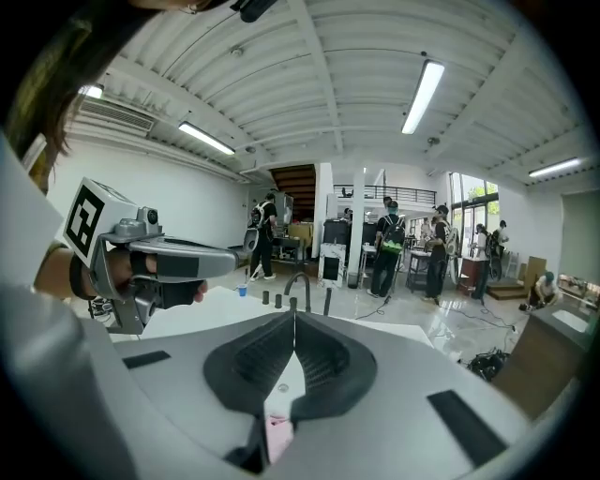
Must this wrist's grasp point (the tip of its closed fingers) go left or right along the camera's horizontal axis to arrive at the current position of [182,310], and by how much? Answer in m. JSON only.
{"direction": "left", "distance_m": 0.749}

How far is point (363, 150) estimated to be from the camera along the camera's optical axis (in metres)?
2.418

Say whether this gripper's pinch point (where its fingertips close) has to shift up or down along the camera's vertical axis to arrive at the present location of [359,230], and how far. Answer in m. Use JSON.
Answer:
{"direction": "up", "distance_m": 0.317}

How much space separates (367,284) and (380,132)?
284.9cm

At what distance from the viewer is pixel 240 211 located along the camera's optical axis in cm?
448.7

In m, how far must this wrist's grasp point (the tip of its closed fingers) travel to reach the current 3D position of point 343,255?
2.413

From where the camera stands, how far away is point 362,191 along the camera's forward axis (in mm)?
2569

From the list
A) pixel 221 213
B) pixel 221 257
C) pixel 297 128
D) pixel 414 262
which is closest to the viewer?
pixel 221 257

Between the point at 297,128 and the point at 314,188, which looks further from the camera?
the point at 314,188

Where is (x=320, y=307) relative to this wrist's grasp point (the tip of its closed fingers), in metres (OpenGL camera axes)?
(0.337, -0.842, -1.779)

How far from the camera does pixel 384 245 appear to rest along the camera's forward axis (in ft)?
6.108

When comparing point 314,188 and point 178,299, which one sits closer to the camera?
point 178,299

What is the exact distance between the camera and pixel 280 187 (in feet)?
13.508

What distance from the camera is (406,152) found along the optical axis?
214.8 cm

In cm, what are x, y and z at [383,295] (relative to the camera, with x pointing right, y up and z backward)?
(147.4, -88.3, -209.8)

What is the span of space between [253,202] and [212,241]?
7.104 feet

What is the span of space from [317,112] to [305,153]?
3.727 ft

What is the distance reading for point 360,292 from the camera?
2.349m

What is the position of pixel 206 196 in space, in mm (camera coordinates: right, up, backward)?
(-2377, 1249, -3278)

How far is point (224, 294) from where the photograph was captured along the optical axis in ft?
3.215

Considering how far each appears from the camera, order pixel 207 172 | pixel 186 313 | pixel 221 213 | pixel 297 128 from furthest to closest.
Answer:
pixel 221 213
pixel 207 172
pixel 297 128
pixel 186 313

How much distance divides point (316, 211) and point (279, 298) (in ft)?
8.576

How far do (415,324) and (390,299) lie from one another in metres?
0.726

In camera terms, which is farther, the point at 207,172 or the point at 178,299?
the point at 207,172

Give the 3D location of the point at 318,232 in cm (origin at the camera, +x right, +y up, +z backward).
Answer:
(50.3, 24.8, -327.8)

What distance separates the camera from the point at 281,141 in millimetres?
2481

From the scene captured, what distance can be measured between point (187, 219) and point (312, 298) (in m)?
3.300
